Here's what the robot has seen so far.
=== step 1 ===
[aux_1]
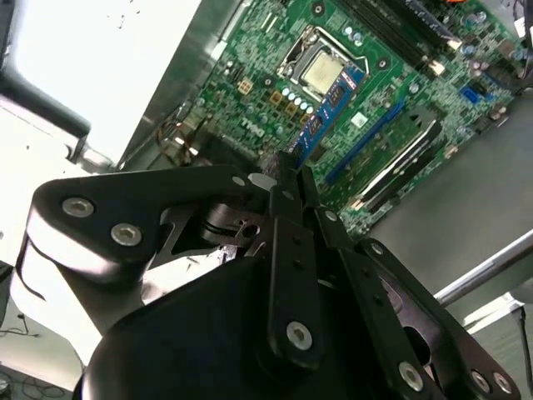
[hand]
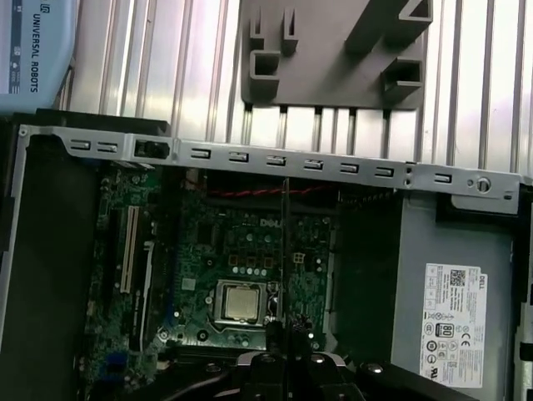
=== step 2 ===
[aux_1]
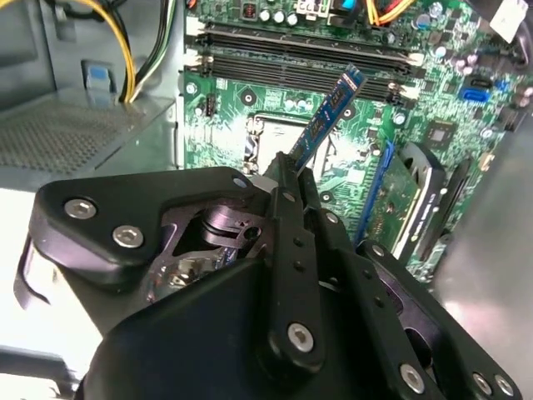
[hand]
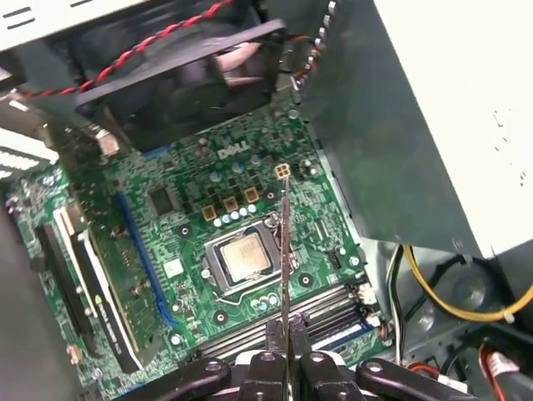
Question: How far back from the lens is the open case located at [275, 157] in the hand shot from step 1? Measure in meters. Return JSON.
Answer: {"answer_m": 0.195}

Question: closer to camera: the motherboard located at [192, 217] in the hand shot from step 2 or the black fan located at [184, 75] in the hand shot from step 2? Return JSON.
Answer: {"answer": "black fan"}

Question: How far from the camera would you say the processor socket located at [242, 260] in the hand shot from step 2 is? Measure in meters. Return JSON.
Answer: {"answer_m": 0.264}

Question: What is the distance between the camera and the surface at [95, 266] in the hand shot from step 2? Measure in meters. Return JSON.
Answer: {"answer_m": 0.194}

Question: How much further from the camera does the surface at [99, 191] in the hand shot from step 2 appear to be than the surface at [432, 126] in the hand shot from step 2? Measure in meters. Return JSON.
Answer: {"answer_m": 0.091}

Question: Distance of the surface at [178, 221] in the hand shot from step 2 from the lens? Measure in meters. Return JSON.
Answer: {"answer_m": 0.268}

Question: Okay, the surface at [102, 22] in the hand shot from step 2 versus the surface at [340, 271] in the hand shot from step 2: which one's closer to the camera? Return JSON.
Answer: {"answer": "surface at [102, 22] in the hand shot from step 2"}

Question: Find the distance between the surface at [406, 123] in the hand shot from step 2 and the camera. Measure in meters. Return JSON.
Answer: {"answer_m": 0.150}

